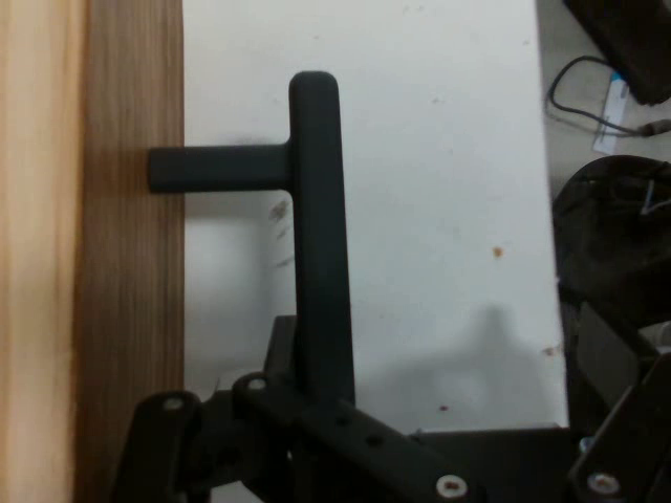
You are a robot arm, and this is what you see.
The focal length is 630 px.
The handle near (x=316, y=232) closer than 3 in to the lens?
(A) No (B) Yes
(A) No
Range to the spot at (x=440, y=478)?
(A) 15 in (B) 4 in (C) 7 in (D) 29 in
(B) 4 in
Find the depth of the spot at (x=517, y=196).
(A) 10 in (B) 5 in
(A) 10 in
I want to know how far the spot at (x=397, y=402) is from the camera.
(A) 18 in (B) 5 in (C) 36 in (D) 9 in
(D) 9 in
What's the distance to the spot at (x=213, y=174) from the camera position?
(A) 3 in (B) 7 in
(B) 7 in
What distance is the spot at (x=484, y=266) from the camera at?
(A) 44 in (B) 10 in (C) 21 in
(B) 10 in
